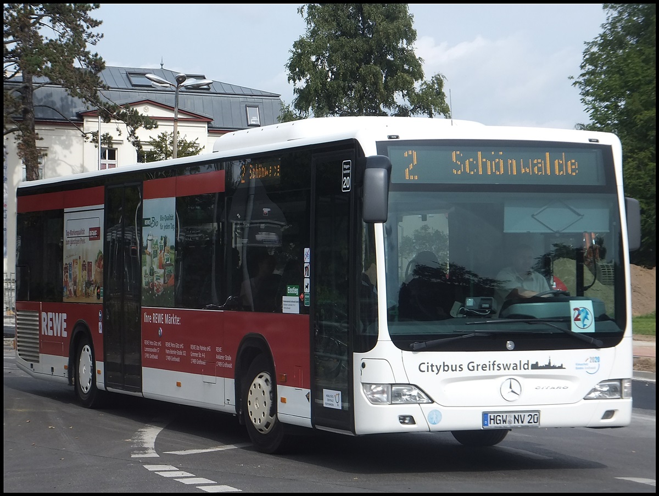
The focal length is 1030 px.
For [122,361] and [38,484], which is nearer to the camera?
[38,484]

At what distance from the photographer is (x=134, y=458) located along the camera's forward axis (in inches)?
392

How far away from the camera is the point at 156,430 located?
12375mm

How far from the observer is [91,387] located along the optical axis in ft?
48.2

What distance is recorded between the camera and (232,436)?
38.7 feet

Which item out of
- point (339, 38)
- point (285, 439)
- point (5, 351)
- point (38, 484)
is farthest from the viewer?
point (339, 38)

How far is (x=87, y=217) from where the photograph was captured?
1496 centimetres

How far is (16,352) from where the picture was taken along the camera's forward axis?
16859mm

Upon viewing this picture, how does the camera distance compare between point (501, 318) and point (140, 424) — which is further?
point (140, 424)

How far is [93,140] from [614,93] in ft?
68.1

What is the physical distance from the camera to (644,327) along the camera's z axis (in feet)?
112

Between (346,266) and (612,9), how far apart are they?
37.5 m

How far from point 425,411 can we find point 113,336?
6.51 m

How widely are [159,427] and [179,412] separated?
6.03 feet

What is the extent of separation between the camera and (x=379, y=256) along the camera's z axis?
8734mm

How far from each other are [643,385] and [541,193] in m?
9.34

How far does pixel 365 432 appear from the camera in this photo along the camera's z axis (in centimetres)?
865

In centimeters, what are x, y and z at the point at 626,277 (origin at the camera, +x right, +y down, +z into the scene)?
(266, 27, 925)

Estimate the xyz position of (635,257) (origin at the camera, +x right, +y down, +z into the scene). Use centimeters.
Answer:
(1195, 36, 4041)

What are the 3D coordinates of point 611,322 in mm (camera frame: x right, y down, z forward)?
(2500, 662, 9164)

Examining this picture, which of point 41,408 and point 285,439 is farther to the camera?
point 41,408

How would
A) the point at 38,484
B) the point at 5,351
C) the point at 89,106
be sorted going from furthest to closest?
1. the point at 89,106
2. the point at 5,351
3. the point at 38,484

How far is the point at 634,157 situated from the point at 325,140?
29.4m
